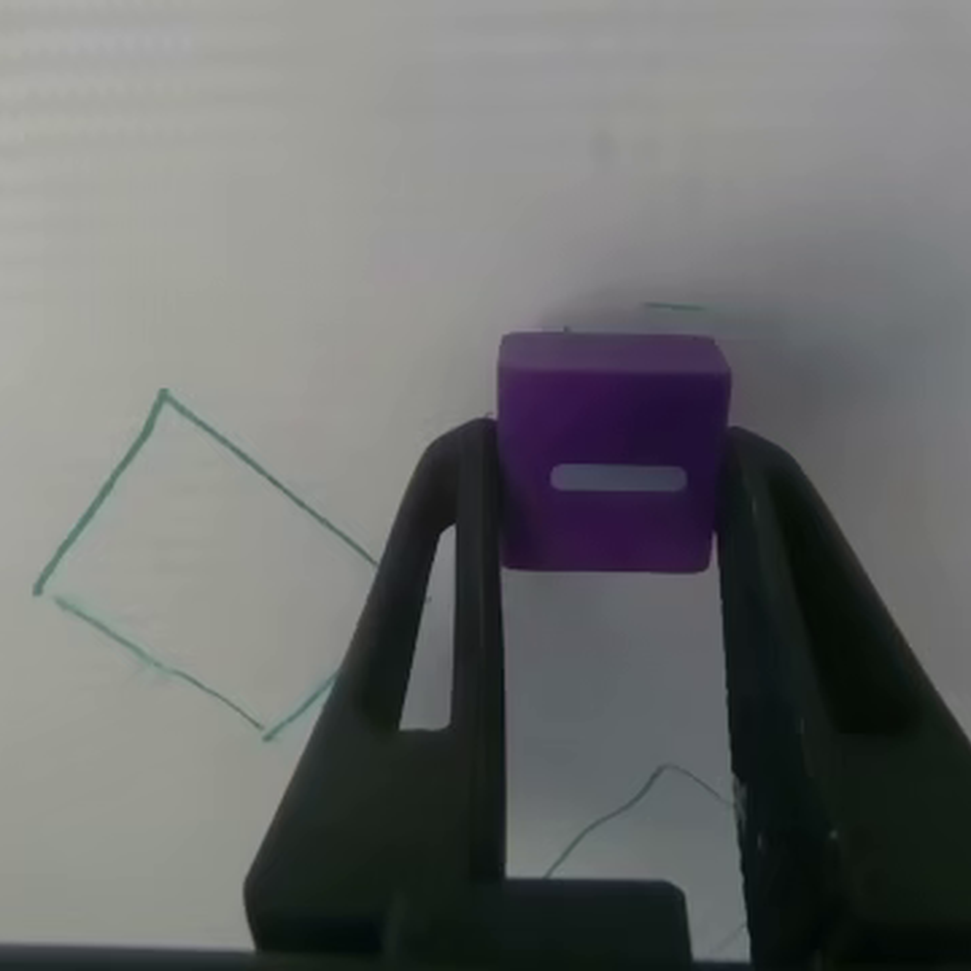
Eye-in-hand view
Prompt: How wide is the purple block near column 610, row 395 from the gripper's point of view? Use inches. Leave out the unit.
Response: 1.1

